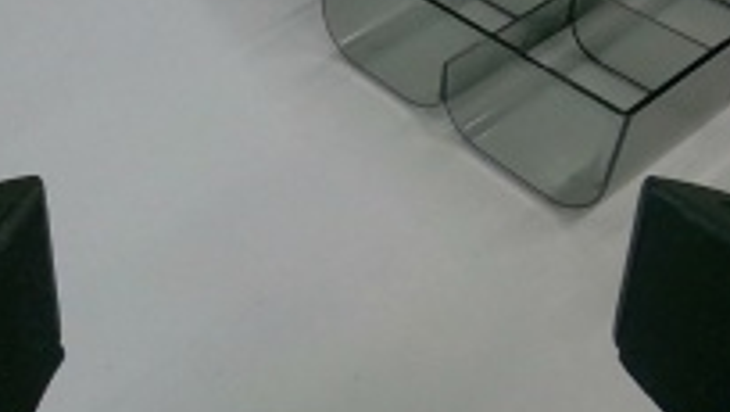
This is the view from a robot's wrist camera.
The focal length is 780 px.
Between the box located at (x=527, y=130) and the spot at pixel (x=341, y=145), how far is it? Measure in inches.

around 2.4 inches

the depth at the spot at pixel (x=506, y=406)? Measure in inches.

around 7.7 inches

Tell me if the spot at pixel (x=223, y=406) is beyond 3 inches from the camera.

yes

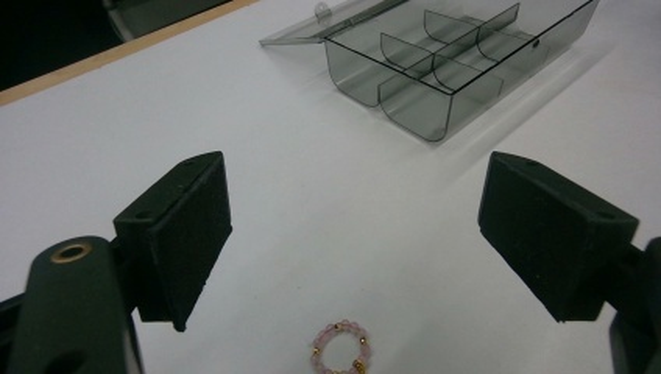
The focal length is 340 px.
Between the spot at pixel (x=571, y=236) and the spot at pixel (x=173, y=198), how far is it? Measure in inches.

around 3.5 inches

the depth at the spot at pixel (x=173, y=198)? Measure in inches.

around 3.0 inches

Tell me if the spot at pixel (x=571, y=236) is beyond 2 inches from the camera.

yes

